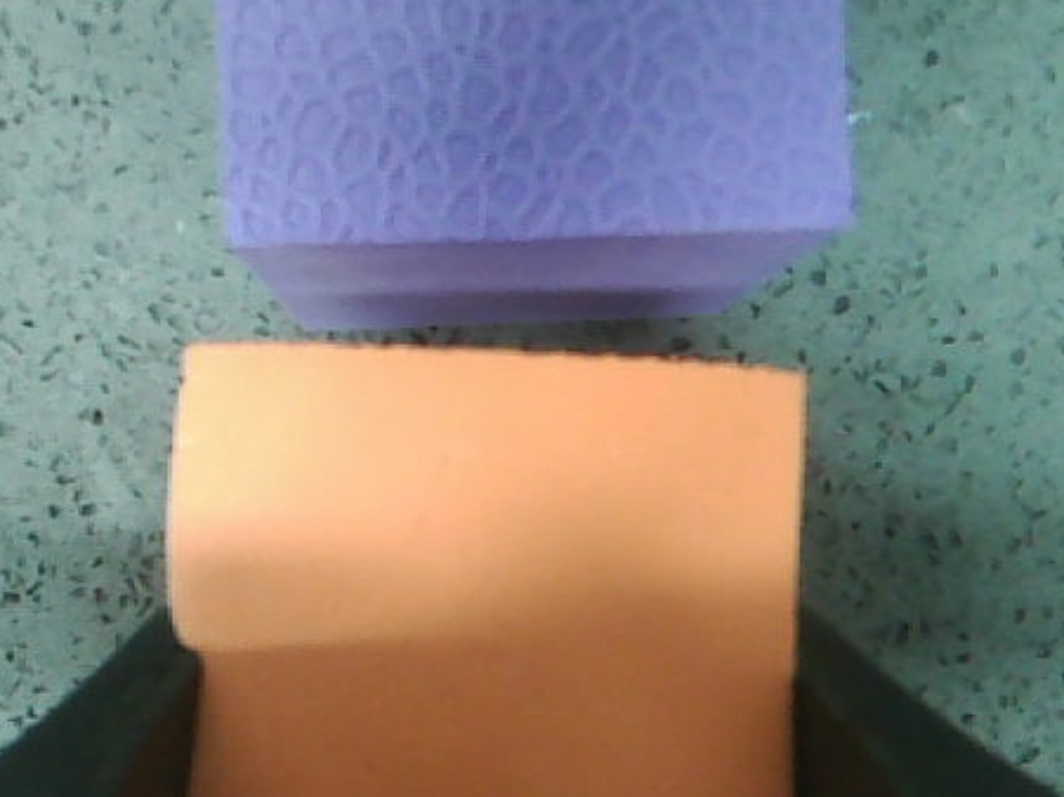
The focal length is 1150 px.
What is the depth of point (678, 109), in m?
0.11
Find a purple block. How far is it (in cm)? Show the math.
Pixel: (503, 109)
Edge pixels: (225, 115), (843, 115)
Apparent size = 843 - 225 = 618 px
Real size ≈ 5.9 cm
Distance = focal length · real size / apparent size = 1150 · 5.9 / 618 = 11.0 cm
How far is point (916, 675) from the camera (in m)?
0.17
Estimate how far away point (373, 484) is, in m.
0.10
